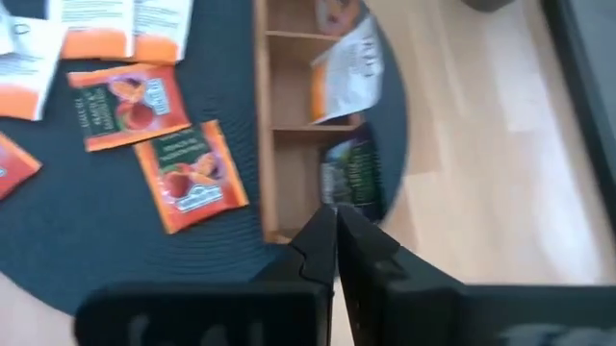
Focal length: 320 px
the orange sachet near <187, 162>, width
In centimeters, please. Digits only.
6.7
Estimate how far from the lens the orange sachet near <187, 162> is. In centimeters, please. Digits only.
25.3
If I'm looking through this camera, how far away is the wooden tray near <290, 41>? In centimeters, please. Digits only.
26.0
What is the true 3D distance from the orange sachet near <187, 162> to the wooden tray near <290, 41>? In centimeters, please. Digits only.
13.1
